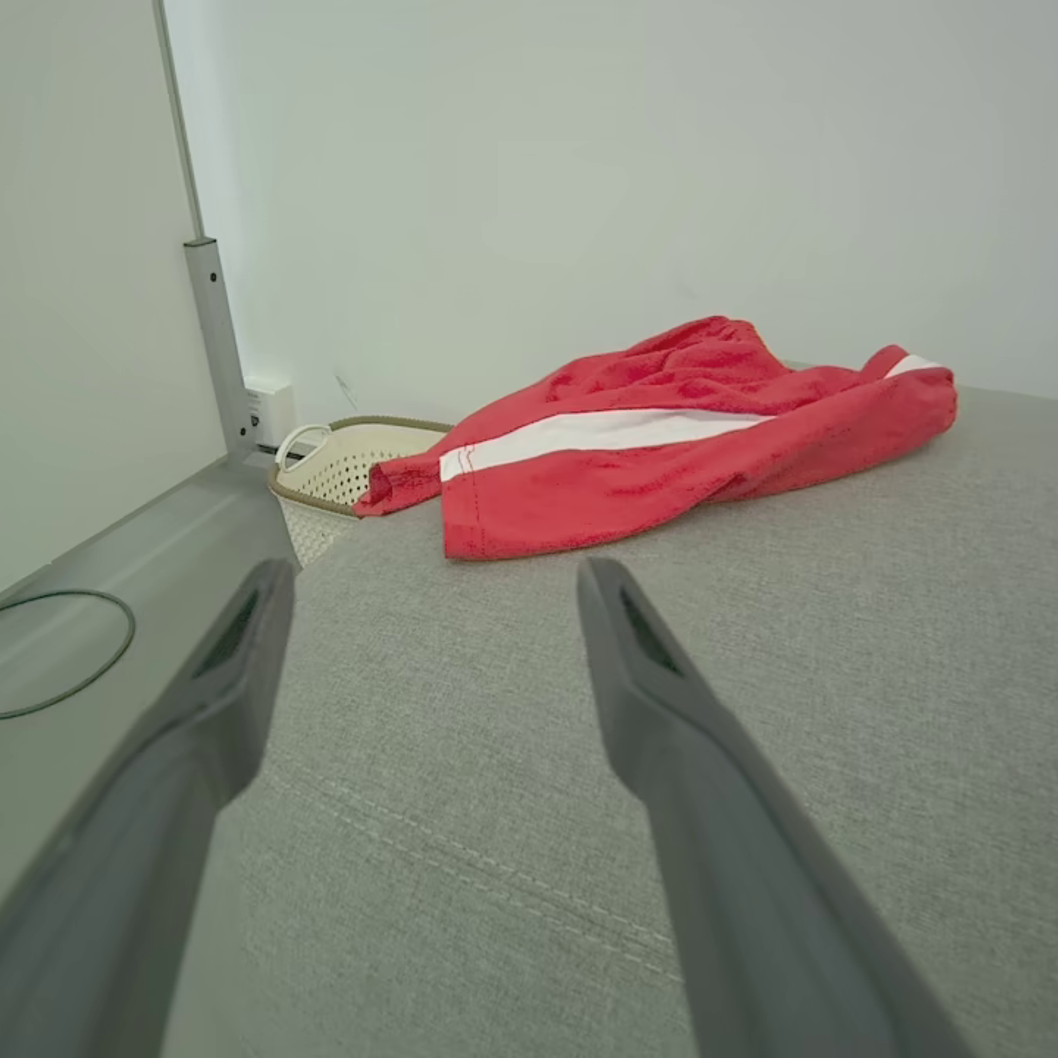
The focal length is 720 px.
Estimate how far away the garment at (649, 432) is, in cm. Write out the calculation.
True span ≈ 32.5 cm
Opposite edges: (358, 513), (919, 357)
Apparent span = √((919 − 358)² + (513 − 357)²) = 582 px
Depth = focal length × true span / apparent span = 720 × 32.5 / 582 = 40.2 cm
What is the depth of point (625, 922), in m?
0.210
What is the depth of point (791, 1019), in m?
0.052
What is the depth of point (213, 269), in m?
0.913
